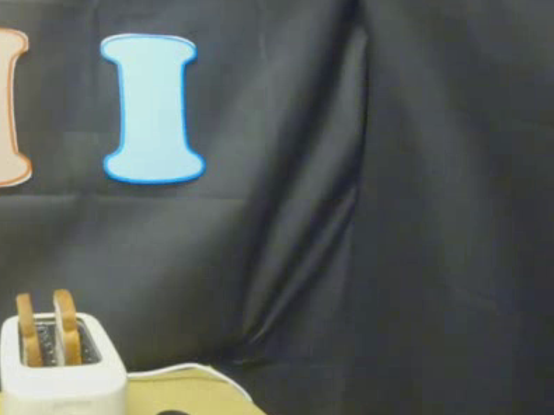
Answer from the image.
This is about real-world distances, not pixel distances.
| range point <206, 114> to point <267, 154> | 137 mm. |
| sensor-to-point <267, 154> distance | 850 mm. |
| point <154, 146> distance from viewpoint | 752 mm. |
